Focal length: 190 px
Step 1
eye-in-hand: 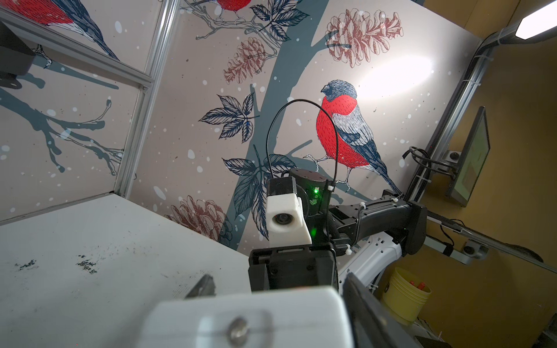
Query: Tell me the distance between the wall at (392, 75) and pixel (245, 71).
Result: 0.484 metres
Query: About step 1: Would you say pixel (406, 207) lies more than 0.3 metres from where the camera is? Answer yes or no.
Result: yes
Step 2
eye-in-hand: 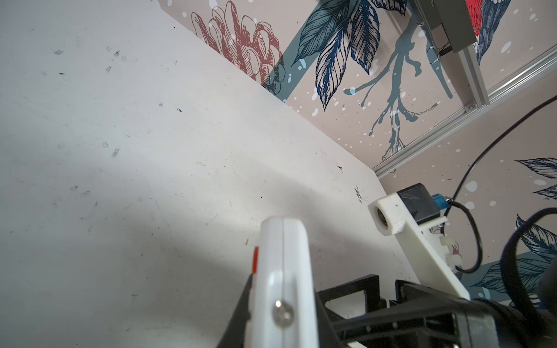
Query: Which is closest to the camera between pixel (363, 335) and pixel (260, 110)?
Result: pixel (363, 335)
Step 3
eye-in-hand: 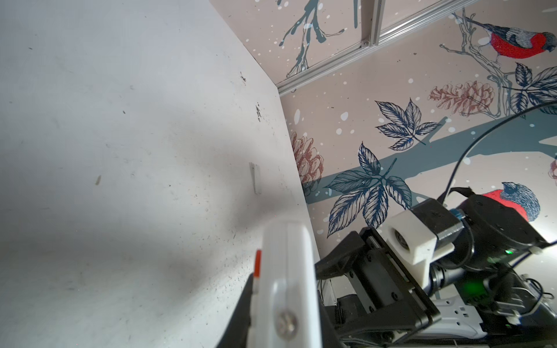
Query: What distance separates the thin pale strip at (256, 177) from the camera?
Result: 0.428 metres
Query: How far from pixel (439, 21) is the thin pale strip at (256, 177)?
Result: 0.850 metres
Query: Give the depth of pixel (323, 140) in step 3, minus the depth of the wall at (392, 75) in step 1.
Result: 0.186 metres
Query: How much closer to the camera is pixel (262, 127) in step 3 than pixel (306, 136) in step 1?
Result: 0.126 metres
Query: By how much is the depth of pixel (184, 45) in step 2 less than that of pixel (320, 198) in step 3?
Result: 0.433 metres
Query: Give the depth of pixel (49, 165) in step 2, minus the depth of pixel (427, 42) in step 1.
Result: -0.466 metres
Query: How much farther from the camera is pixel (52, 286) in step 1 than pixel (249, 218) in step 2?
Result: 0.122 metres
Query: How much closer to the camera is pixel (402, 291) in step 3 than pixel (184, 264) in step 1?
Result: 0.369 metres
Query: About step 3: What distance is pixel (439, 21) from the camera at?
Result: 0.697 metres
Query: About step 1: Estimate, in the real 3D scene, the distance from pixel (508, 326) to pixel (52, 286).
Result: 1.380 metres
